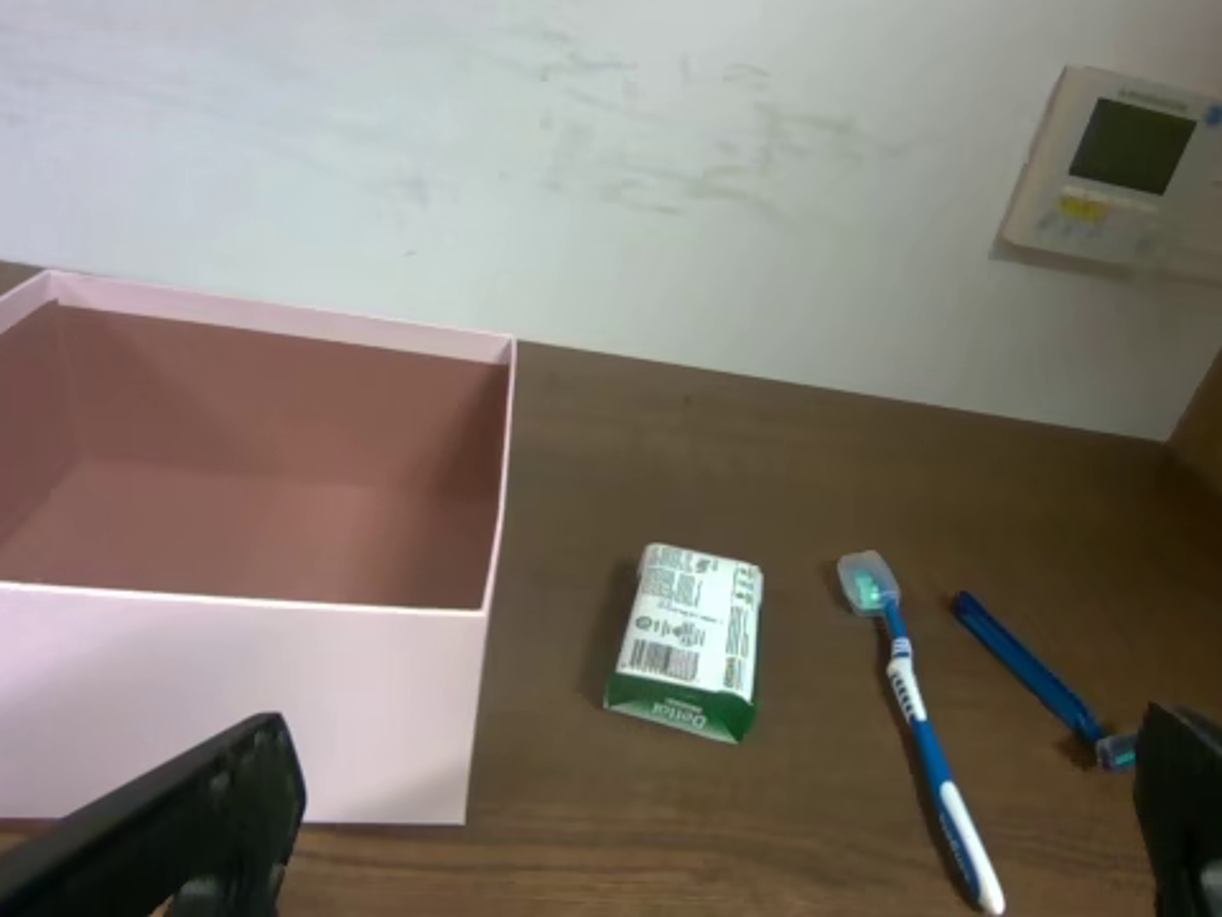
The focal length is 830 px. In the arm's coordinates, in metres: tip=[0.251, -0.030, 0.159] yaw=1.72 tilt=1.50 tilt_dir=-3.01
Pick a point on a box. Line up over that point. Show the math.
Box: pixel (197, 469)
Spot straight below the gripper: below the picture
Offset right in the picture: about -0.209 m
Offset up in the picture: about 0.275 m
Picture right, in the arm's axes = (cos(yaw), sin(yaw)) = (cos(1.72), sin(1.72)) = (-0.149, 0.989)
Picture up, in the arm's axes = (-sin(yaw), cos(yaw)) = (-0.989, -0.149)
Move = offset right * picture right + offset up * picture up = -0.209 * (-0.149, 0.989) + 0.275 * (-0.989, -0.149) = (-0.241, -0.248) m
Goal = tip + move = (0.251, -0.030) + (-0.241, -0.248) = (0.010, -0.278) m
Length of the move = sqrt((-0.241)^2 + (-0.248)^2) = 0.346 m
Lined up already (within 0.02 m)? 0.346 >= 0.02, so no
